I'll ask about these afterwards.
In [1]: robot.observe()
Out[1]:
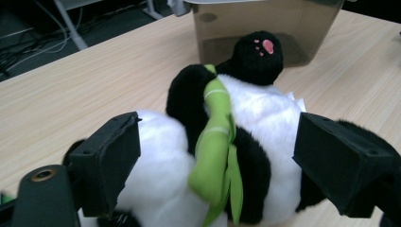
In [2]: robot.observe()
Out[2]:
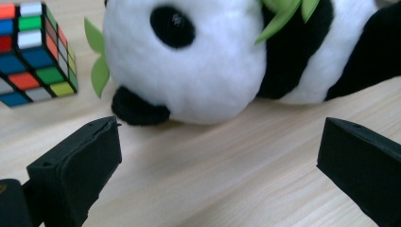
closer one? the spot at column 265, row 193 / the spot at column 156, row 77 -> The spot at column 156, row 77
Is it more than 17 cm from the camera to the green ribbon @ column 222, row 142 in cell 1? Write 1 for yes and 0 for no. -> 0
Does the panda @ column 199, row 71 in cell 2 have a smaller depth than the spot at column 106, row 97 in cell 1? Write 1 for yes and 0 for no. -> 1
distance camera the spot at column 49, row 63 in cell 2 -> 15.6 cm
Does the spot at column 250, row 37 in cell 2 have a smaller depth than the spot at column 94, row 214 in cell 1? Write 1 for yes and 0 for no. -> 0
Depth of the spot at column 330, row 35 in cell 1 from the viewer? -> 42.1 cm
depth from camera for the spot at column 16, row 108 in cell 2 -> 17.8 cm
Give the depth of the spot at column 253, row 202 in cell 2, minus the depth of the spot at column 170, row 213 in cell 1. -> 4.2 cm
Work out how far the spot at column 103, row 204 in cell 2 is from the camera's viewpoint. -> 14.7 cm
